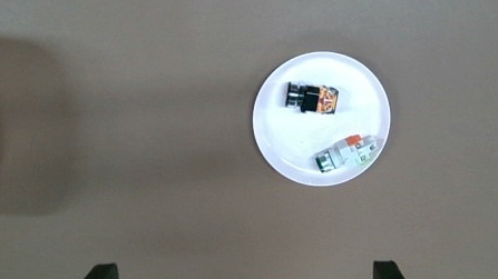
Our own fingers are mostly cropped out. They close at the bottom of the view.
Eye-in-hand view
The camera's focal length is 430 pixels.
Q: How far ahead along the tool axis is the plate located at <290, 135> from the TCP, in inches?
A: 16.4 inches
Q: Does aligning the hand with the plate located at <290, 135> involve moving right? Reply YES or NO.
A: YES
